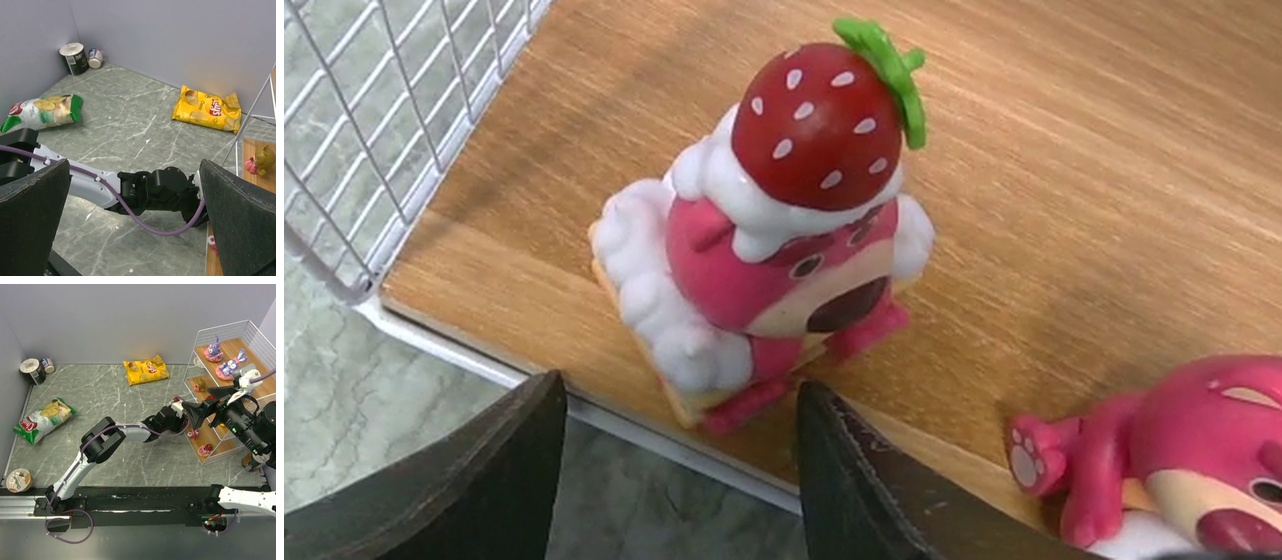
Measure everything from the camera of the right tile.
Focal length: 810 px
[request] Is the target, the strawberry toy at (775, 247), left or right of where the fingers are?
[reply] right
